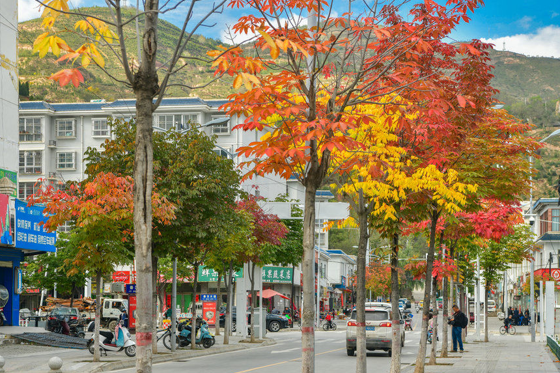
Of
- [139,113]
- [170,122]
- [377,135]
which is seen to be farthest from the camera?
[170,122]

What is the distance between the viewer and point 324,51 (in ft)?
31.6

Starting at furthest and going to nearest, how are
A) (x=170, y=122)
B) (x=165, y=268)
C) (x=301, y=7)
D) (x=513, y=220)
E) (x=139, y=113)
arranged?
(x=170, y=122), (x=165, y=268), (x=513, y=220), (x=301, y=7), (x=139, y=113)

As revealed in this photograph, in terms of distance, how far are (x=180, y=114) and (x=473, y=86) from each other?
185 feet

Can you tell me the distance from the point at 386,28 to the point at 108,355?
17869 mm

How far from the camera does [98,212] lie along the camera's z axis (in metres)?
20.5

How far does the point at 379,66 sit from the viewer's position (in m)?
12.3

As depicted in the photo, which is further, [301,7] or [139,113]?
[301,7]

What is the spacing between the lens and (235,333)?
49.2 m

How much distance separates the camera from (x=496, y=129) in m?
17.4

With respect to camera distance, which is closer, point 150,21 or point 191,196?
point 150,21

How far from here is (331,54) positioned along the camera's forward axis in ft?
39.9

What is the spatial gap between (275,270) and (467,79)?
53641 millimetres

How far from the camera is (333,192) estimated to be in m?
15.5

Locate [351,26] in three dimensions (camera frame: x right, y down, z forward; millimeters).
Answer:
(1086, -2440, 10855)

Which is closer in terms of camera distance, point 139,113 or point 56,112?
point 139,113

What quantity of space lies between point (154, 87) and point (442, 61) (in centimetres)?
995

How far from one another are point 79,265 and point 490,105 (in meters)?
13.0

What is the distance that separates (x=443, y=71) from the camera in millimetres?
16591

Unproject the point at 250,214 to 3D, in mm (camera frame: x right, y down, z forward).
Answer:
(-1299, 1227, 31198)

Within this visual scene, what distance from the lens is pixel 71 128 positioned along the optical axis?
240 ft

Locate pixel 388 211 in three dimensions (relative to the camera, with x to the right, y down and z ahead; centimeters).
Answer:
(227, 52, 1491)

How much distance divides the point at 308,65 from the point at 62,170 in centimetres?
6649
